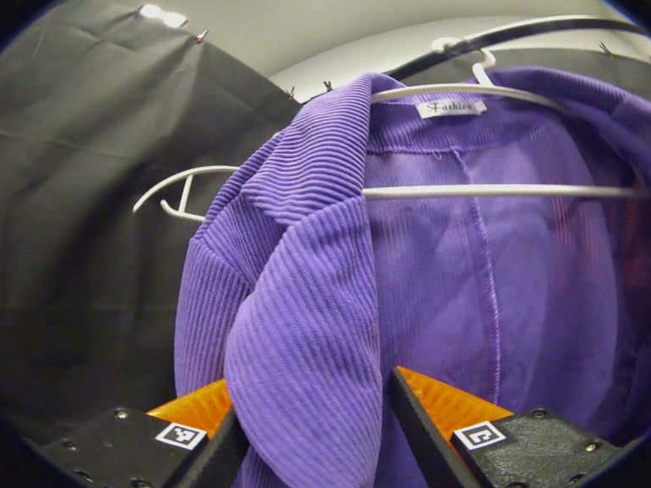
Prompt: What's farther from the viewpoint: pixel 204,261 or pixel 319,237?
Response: pixel 204,261

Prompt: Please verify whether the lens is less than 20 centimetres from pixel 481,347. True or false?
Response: True.

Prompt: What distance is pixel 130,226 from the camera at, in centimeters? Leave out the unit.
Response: 47.6

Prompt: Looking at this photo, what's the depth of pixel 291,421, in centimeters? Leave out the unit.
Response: 7.0

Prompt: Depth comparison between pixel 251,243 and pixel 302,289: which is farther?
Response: pixel 251,243

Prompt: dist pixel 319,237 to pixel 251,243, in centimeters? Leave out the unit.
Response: 4.6

